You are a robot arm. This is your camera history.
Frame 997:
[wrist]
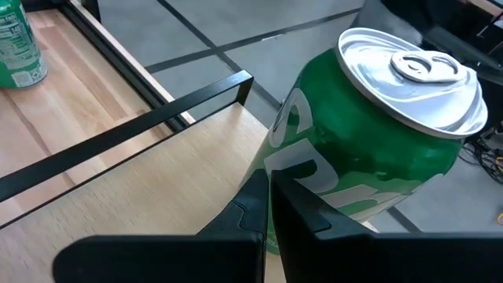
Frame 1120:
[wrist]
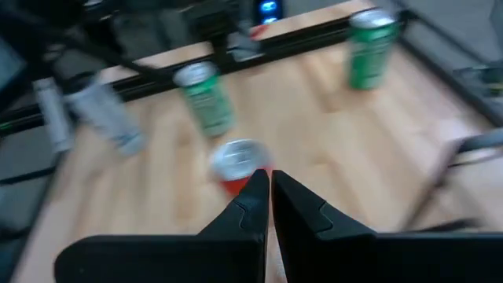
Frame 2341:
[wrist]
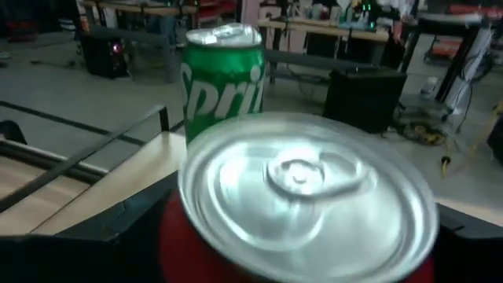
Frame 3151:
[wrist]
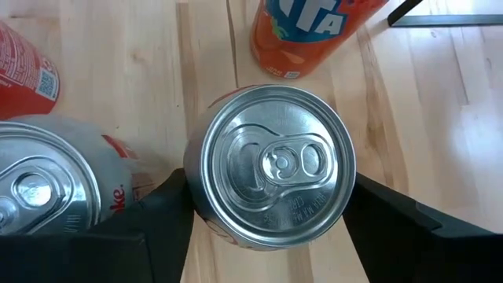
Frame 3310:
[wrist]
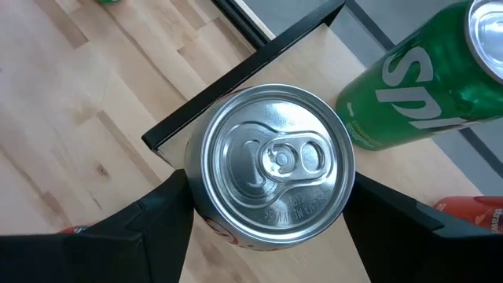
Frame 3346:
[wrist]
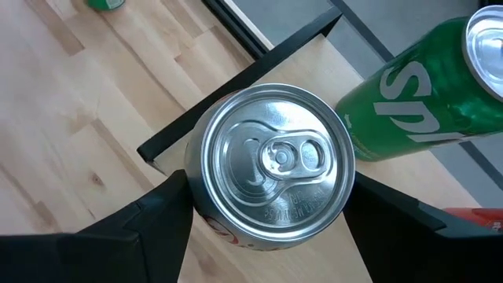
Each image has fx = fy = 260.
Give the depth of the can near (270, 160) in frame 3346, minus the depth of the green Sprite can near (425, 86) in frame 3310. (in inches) -1.9 inches
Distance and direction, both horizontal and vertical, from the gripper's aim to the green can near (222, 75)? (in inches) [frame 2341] Left 1.2 inches / up 1.4 inches
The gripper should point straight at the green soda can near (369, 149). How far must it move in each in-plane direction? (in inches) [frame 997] Right 1.1 inches / up 0.9 inches
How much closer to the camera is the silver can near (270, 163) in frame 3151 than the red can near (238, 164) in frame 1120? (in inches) 7.3 inches
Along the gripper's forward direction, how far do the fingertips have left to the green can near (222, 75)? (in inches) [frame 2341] About 3.3 inches
